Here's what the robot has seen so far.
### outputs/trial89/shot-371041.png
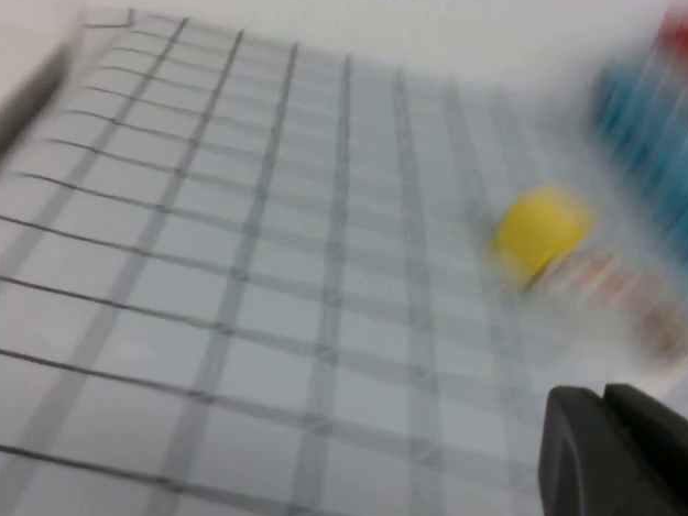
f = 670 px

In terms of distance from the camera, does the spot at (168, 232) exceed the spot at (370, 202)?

no

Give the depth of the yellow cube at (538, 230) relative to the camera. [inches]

15.6

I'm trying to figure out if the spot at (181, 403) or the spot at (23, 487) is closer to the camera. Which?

spot at (23, 487)

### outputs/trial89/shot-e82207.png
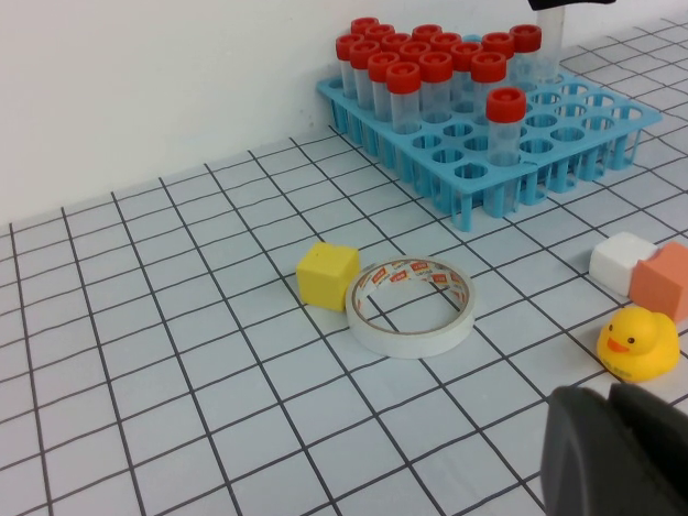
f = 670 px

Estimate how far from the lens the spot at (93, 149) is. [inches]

25.0

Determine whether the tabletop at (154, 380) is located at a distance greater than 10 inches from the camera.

yes

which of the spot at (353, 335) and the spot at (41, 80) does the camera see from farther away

spot at (41, 80)

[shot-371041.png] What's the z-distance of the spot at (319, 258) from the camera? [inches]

14.0

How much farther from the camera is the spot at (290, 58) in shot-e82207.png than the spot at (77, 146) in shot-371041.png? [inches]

12.0

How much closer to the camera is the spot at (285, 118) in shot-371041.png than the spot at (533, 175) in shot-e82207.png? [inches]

3.1

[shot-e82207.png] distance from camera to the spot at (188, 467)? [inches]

15.5

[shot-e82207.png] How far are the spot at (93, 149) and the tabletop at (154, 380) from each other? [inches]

11.1

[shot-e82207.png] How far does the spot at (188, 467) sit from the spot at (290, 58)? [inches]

17.4

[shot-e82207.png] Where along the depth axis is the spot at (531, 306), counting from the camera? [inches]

18.9

